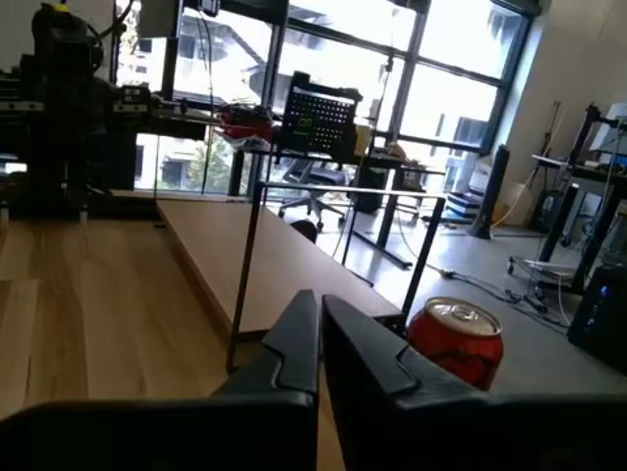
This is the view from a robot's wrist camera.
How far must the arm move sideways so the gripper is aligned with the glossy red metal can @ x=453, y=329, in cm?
10.1cm right to line up with the glossy red metal can @ x=453, y=329.
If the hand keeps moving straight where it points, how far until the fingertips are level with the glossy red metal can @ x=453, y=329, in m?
Looks like 0.150m.
